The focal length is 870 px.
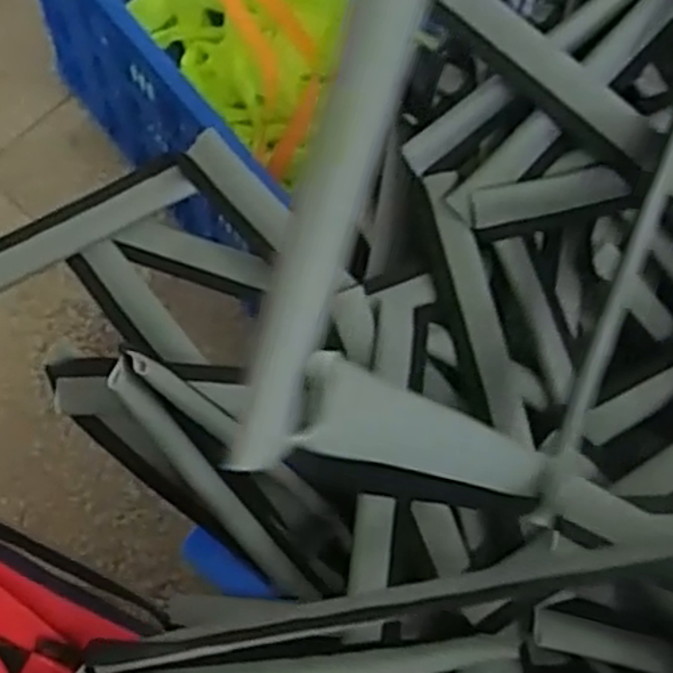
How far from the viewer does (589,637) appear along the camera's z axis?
0.537 metres

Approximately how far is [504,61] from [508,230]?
103mm

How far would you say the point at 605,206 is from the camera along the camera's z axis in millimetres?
616

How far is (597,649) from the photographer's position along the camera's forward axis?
53.5 cm

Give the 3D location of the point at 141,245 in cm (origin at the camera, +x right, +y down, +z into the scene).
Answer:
(-13.0, -6.0, 58.2)

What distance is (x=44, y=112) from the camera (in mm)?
1214

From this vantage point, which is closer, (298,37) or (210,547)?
(210,547)

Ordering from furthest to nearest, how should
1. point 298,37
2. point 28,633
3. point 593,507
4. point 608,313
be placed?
1. point 298,37
2. point 608,313
3. point 593,507
4. point 28,633

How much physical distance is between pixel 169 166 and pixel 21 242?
110 millimetres

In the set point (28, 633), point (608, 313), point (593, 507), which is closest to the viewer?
point (28, 633)

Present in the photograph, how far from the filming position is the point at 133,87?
101.6cm

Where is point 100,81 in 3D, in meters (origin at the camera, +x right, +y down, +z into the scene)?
(-0.296, -0.315, 1.108)

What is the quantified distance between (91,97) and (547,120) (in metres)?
0.747

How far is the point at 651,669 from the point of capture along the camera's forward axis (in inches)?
21.48

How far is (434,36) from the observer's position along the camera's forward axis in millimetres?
593

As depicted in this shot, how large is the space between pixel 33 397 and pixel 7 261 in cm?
53.5

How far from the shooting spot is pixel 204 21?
4.022 ft

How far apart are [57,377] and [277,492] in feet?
0.580

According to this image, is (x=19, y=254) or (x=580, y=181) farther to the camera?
(x=580, y=181)

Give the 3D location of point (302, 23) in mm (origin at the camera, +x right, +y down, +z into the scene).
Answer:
(-45, -374, 1113)

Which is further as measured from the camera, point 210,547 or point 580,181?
point 580,181

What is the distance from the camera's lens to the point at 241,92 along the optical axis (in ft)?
3.622

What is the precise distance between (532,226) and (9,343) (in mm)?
700
